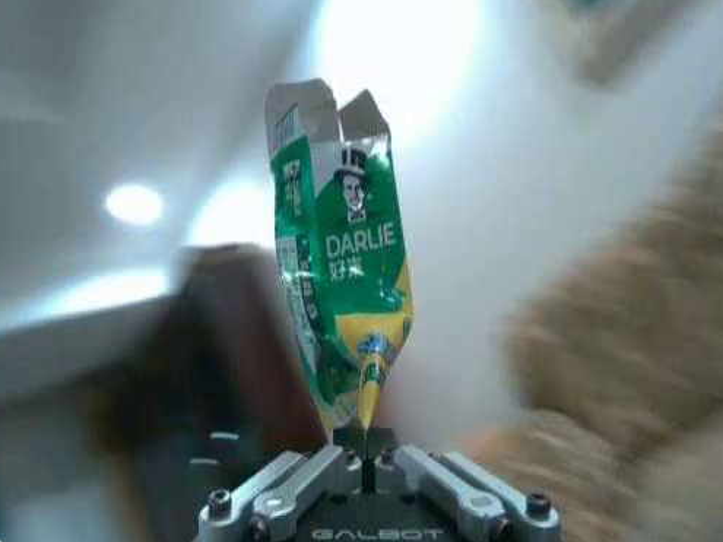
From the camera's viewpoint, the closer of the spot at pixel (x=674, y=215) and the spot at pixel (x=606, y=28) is the spot at pixel (x=674, y=215).
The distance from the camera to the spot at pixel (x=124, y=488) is 10.9 ft.
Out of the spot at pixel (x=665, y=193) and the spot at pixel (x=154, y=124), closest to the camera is the spot at pixel (x=665, y=193).
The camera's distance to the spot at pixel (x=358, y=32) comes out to 7.8 ft.
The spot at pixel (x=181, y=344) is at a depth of 9.0 ft.
